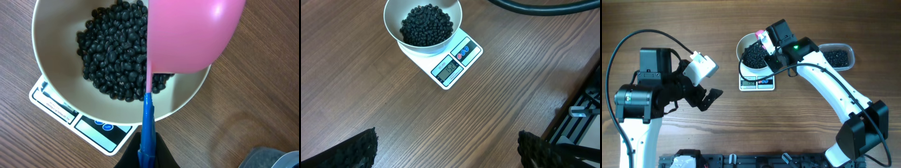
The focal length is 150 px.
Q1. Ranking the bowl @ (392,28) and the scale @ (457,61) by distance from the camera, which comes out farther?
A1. the scale

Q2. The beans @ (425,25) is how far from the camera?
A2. approx. 357 millimetres

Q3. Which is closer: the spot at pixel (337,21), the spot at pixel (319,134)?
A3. the spot at pixel (319,134)

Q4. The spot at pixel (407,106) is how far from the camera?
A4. approx. 375 millimetres

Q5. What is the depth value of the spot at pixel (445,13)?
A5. approx. 385 millimetres

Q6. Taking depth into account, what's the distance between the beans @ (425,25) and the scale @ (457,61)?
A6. approx. 114 millimetres

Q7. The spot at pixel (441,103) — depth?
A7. approx. 382 millimetres

